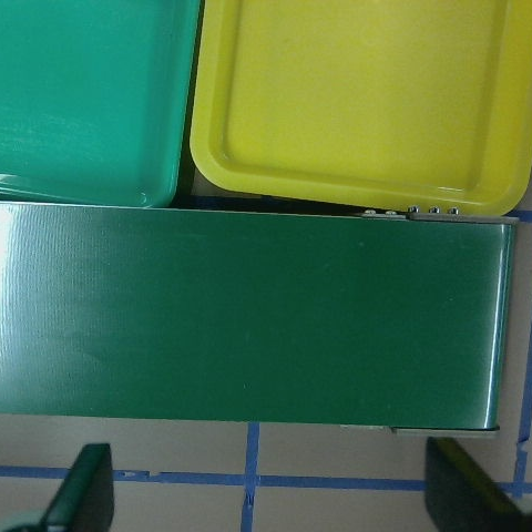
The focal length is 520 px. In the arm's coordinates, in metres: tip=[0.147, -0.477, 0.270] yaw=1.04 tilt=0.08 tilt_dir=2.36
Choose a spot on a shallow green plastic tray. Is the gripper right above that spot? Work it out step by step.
Shallow green plastic tray: pixel (19, 99)
Spot straight below the gripper: (239, 338)
Offset right in the picture ≈ -0.169 m
Offset up in the picture ≈ 0.186 m
Picture right, in the arm's axes = (cos(yaw), sin(yaw)) = (cos(1.04), sin(1.04)) = (0.506, 0.862)
Picture up, in the arm's axes = (-sin(yaw), cos(yaw)) = (-0.862, 0.506)
Move = offset right * picture right + offset up * picture up = -0.169 * (0.506, 0.862) + 0.186 * (-0.862, 0.506) = (-0.246, -0.052) m
Target = tip + move = (0.147, -0.477) + (-0.246, -0.052) = (-0.099, -0.529) m
Length of the move = sqrt((-0.246)^2 + (-0.052)^2) = 0.251 m
Lined up (within 0.02 m)? 0.251 >= 0.02, so no
